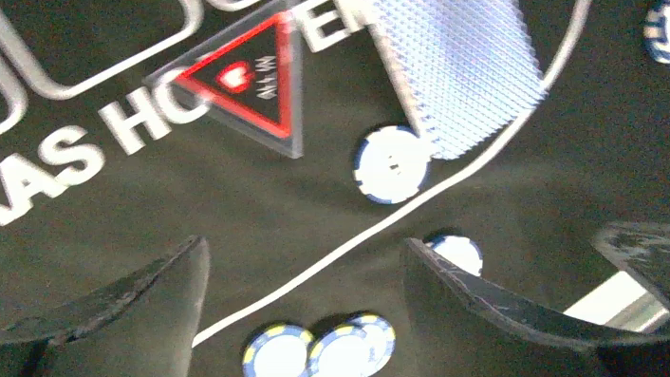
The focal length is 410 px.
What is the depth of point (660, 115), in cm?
26.1
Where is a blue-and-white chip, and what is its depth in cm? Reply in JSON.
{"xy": [342, 358], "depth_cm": 22.4}
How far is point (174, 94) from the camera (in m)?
0.17
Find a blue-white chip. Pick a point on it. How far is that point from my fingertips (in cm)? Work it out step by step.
Where the fingertips would meet: at (300, 246), depth ≈ 14.9 cm
Blue-white chip: at (275, 355), depth ≈ 21.5 cm
Ahead = object depth − fingertip depth = 21.5 − 14.9 = 6.6 cm
Right of the fingertips ≈ -1.4 cm
Down from the fingertips ≈ 6.6 cm
Straight-line distance = √(ahead² + right² + down²) = √(6.6² + (-1.4)² + 6.6²) = 9.4 cm
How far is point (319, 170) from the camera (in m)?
0.20
